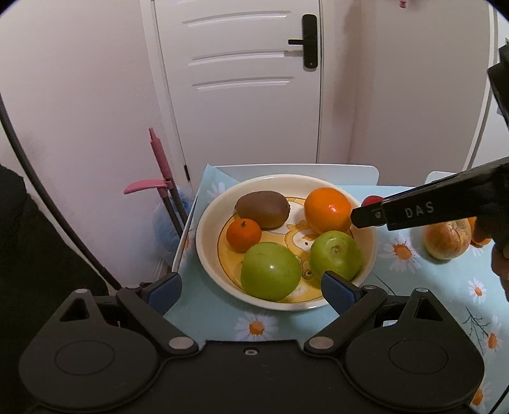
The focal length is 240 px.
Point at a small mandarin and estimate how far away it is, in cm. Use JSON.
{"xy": [243, 235], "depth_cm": 25.5}
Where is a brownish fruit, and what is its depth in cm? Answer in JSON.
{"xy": [447, 237], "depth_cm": 20.5}
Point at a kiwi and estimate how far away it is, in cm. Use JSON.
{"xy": [262, 209], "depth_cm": 27.7}
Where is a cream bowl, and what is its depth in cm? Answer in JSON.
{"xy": [207, 229], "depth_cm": 26.9}
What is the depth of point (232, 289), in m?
0.20
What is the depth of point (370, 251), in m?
0.22
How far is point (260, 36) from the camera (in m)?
0.83
